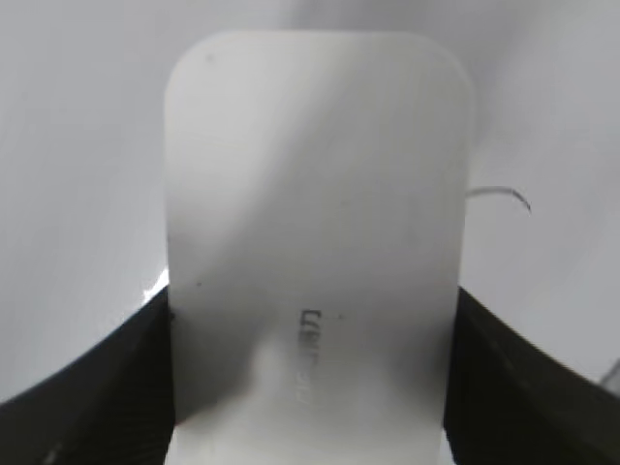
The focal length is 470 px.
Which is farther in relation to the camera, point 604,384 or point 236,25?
point 604,384

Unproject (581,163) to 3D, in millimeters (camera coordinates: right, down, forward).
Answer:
(142, -27, 252)

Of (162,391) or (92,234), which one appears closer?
(162,391)

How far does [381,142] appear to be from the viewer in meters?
0.091

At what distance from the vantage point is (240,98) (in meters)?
0.091

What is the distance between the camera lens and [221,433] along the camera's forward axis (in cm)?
10.3

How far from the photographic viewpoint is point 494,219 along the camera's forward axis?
0.257 metres

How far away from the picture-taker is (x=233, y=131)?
0.091 m

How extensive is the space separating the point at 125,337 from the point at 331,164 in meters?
0.051

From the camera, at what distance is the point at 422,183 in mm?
92

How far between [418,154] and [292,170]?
0.025 m

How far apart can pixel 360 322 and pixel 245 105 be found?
0.049 meters

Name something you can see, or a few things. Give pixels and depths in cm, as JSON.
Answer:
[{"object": "eraser", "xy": [315, 223], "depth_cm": 9.4}]

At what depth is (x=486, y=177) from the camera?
0.252 metres

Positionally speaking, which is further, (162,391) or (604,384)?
(604,384)

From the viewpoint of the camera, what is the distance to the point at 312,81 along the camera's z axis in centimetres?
9.0

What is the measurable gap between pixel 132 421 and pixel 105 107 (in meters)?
0.191

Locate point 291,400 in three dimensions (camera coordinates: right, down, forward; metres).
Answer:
(-0.004, 0.039, 0.101)
